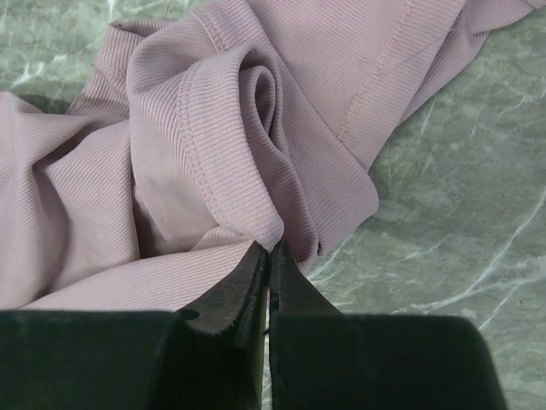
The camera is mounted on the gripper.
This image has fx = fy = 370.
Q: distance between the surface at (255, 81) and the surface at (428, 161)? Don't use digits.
Ten centimetres
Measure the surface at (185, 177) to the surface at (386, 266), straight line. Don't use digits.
Thirteen centimetres
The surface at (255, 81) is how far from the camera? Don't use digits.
Sixteen centimetres
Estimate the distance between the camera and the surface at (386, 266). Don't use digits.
Twenty-one centimetres
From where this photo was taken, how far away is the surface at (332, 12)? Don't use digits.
Seventeen centimetres
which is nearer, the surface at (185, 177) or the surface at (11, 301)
The surface at (185, 177)
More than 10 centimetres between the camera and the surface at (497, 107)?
Yes
